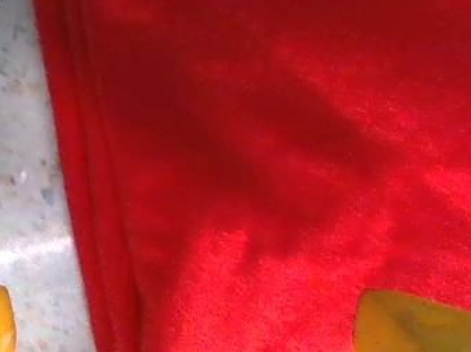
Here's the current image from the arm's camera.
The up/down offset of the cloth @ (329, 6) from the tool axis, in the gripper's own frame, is 4 centimeters up.
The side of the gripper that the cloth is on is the right.
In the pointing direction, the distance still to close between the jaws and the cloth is 3 centimeters.
